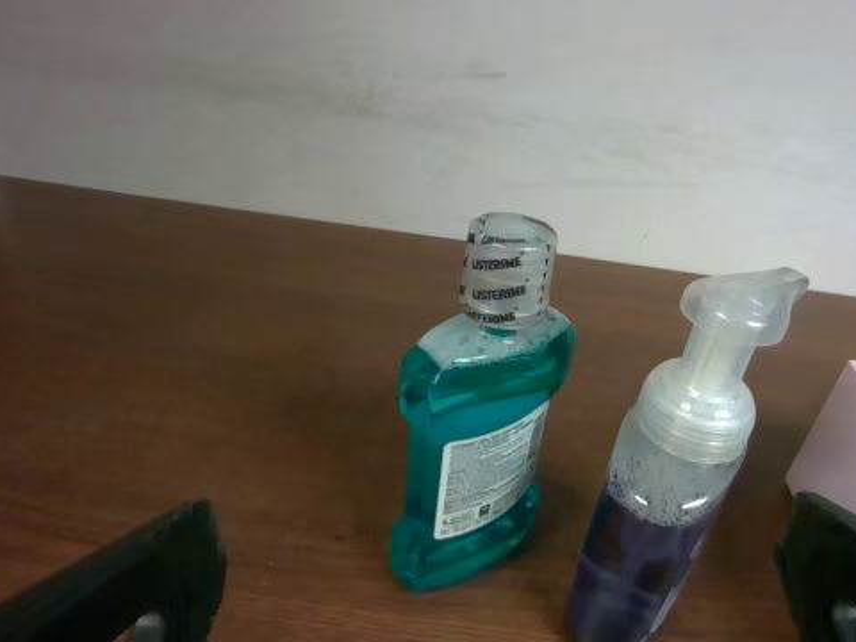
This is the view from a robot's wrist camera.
The approach depth from the fingertips to the teal mouthwash bottle seen at column 484, row 371 is about 4 inches.
